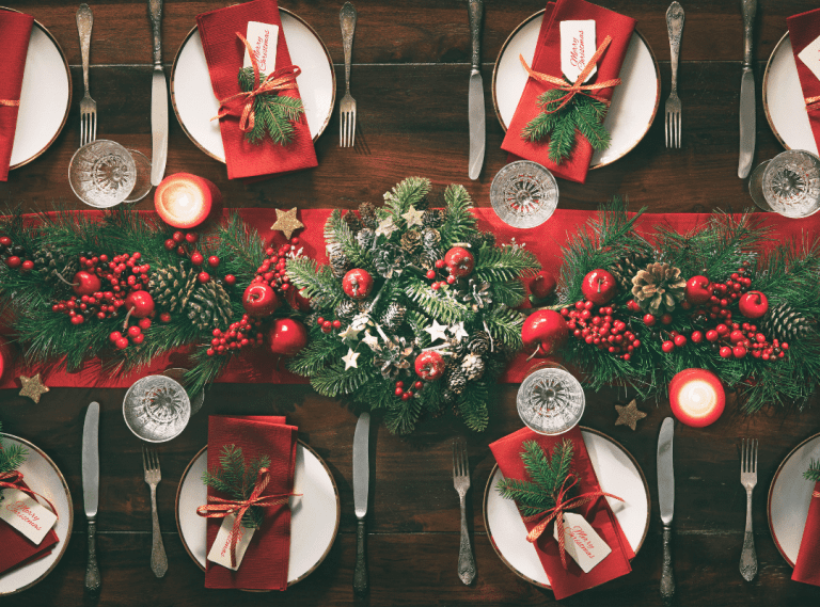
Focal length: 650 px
Work out how far the orange ribbon bow at [578, 82] is from the camera's viewpoint. Measure in cm. A rough figure will do. Write numbers in words.
Answer: seventy-nine centimetres
What's the distance from my viewpoint to the spot at [183, 5]? Measure in cm. A rough figure will do. Write numbers in words.
Answer: eighty-three centimetres
How far back from the lens is the silver knife at [91, 490]? Measure in cm. A rough figure will do. Write numbers in words.
Answer: eighty-two centimetres
Say the depth of the gold-rimmed plate at [609, 478]. Measure in cm. A rough figure will do. Write numbers in words.
Answer: eighty-one centimetres
Checking: how far is the silver fork at [750, 486] from my camera right now? Measure in cm. A rough figure will do. Write numbers in words.
Answer: eighty-one centimetres
Say the depth of the red cloth napkin at [276, 517]. Measure in cm. A rough figure will do. Write numbers in words.
Answer: eighty-one centimetres
